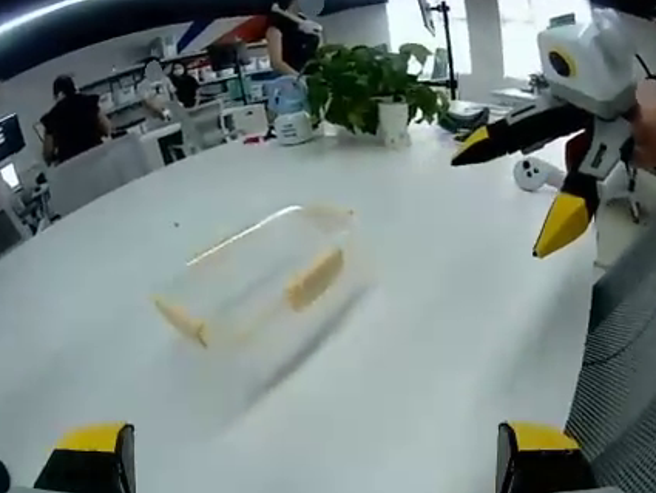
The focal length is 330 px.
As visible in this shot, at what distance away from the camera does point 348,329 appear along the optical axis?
278 mm

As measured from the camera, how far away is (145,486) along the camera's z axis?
156mm

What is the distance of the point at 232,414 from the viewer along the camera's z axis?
0.692ft

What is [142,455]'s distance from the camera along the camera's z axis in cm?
17.8

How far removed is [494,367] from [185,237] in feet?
1.503

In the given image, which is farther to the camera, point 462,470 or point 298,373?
point 298,373

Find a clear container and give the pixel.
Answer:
[261, 288]

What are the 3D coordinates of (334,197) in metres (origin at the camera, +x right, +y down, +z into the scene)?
(0.010, -0.083, 0.544)

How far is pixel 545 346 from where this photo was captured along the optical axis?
0.225m

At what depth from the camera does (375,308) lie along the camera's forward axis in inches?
11.76

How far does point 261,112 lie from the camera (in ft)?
10.481

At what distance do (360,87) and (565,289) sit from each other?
0.634 metres

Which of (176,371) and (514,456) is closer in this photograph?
(514,456)

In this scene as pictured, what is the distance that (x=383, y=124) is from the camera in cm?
77.1

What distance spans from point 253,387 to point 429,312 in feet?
0.547

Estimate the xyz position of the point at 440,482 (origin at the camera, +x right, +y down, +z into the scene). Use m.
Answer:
(0.069, 0.141, 0.151)

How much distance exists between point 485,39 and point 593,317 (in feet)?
19.187
